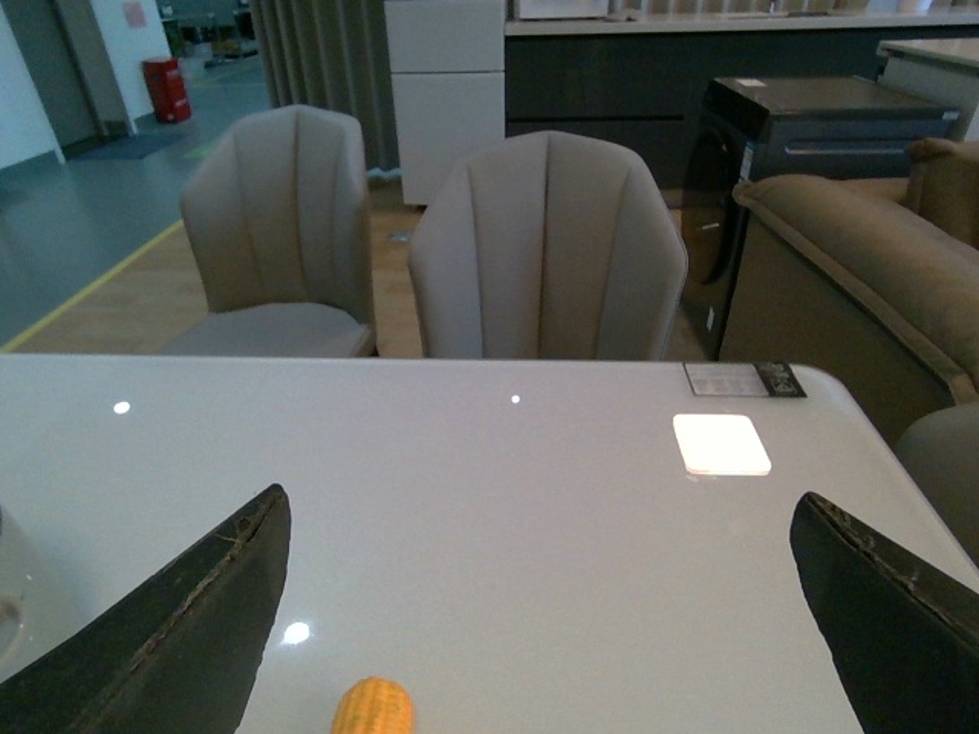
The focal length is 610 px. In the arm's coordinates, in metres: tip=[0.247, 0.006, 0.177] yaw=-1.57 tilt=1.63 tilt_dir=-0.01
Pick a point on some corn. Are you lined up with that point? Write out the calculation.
Corn: pixel (375, 708)
Going straight down, the gripper lands: below the image
Error right in the image: about -0.085 m
Error up in the image: about 0.161 m
Image right, in the arm's axes = (cos(yaw), sin(yaw)) = (cos(-1.57), sin(-1.57)) = (0.001, -1.000)
Image up, in the arm's axes = (-sin(yaw), cos(yaw)) = (1.000, 0.001)
Move = error right * image right + error up * image up = -0.085 * (0.001, -1.000) + 0.161 * (1.000, 0.001) = (0.161, 0.085) m
New position = tip + move = (0.247, 0.006) + (0.161, 0.085) = (0.408, 0.091) m
Length of the move = sqrt(0.161^2 + 0.085^2) = 0.182 m
Lined up (within 0.02 m)? 0.182 >= 0.02, so no
